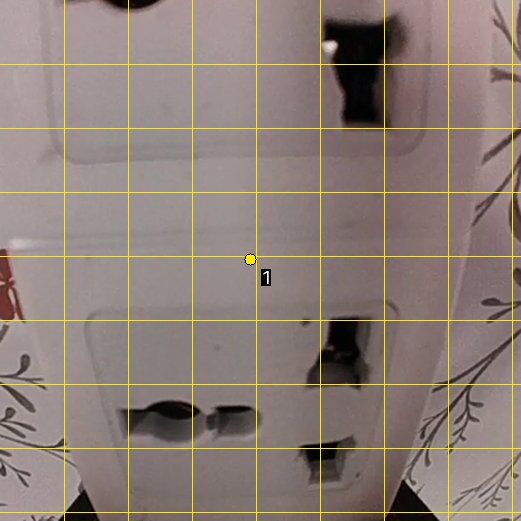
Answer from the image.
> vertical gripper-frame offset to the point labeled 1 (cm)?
6.6 cm up relative to the gripper axis.
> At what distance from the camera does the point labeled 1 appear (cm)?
Looks like 4.6 cm.
